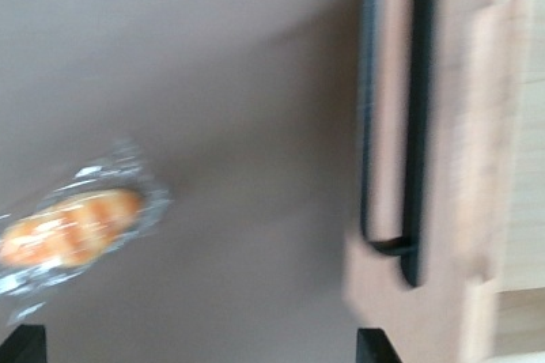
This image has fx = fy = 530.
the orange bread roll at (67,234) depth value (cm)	46.3
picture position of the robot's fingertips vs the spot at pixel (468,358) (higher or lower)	higher
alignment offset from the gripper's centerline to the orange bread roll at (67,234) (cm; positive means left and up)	(+13.5, -8.0)
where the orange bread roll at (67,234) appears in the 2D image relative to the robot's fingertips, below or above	above
